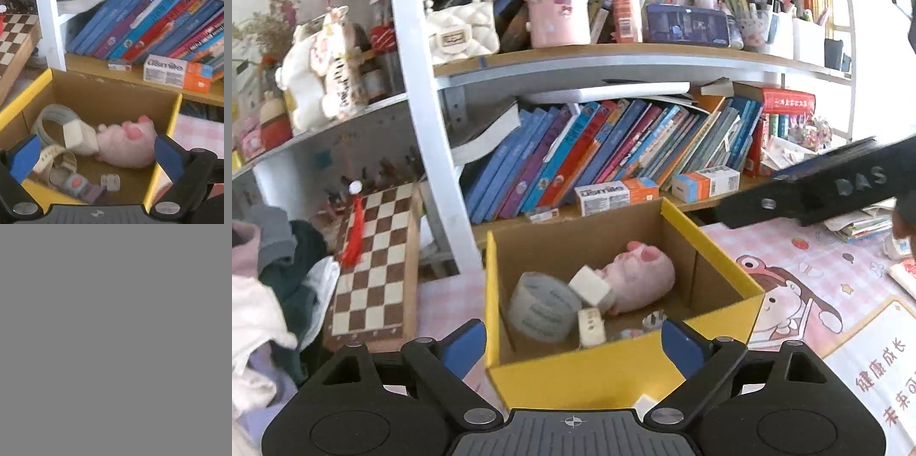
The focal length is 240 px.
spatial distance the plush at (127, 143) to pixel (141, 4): 11.8 inches
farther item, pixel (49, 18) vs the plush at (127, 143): pixel (49, 18)
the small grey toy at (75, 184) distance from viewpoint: 12.7 inches
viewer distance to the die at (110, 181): 13.6 inches
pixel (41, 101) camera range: 16.5 inches
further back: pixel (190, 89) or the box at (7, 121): pixel (190, 89)
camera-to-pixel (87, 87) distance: 16.3 inches
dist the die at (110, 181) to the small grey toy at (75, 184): 2.1 inches
